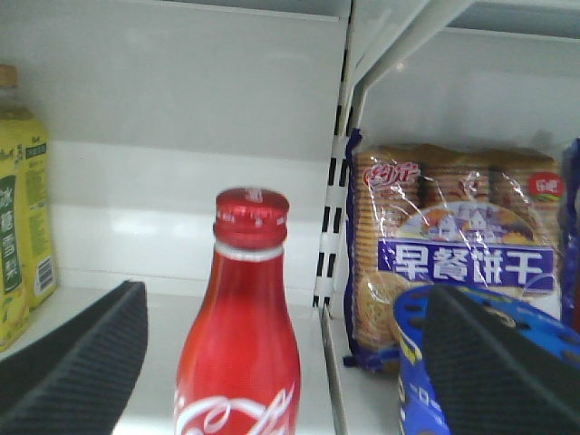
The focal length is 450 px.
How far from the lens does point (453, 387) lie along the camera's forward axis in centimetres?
9.5

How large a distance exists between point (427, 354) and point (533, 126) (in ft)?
1.313

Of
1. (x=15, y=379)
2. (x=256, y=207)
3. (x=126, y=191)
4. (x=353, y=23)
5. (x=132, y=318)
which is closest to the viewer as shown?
(x=15, y=379)

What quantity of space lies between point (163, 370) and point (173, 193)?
173 mm

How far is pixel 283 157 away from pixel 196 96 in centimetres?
10.2

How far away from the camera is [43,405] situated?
0.065m

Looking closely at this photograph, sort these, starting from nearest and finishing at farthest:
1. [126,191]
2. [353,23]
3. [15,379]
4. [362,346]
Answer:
[15,379]
[362,346]
[353,23]
[126,191]

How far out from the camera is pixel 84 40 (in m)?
0.418

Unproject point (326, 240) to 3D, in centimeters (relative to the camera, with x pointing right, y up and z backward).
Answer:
(3.7, -4.1, -47.2)

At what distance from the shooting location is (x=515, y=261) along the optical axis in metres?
0.371

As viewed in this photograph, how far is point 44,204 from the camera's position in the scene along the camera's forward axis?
42.9 centimetres

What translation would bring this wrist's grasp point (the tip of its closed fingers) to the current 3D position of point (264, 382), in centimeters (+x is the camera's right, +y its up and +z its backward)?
(-1.1, -3.9, -5.2)

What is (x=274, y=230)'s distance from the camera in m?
0.169

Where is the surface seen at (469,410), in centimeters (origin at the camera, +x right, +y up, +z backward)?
(3.5, -4.1, -8.8)

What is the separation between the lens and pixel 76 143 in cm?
43.9

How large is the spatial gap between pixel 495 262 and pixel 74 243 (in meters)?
0.401

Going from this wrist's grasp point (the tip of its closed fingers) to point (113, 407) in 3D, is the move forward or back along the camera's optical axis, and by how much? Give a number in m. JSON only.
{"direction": "back", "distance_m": 0.031}

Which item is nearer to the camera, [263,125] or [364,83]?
[364,83]

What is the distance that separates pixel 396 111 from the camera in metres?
0.432

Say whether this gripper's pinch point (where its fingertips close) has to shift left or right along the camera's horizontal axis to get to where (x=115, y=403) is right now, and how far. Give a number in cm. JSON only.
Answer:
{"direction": "left", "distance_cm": 3.6}

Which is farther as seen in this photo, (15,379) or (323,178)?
(323,178)

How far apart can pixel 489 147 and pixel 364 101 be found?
14.5 cm

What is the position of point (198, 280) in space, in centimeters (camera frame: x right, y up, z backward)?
(-9.9, -8.4, -47.8)

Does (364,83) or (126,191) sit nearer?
(364,83)

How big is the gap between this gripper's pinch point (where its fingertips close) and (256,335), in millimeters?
58

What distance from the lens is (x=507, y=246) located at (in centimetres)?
37.2

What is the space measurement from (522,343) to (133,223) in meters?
0.426
